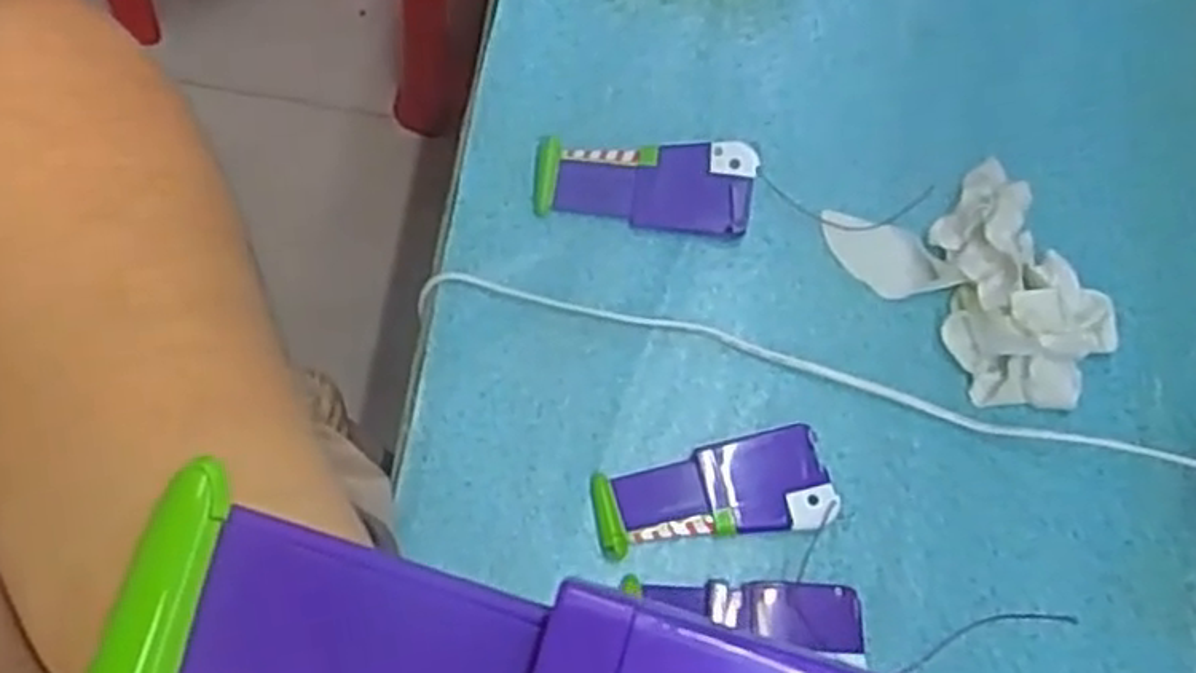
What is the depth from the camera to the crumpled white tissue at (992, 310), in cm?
55.6
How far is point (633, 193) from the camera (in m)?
0.566
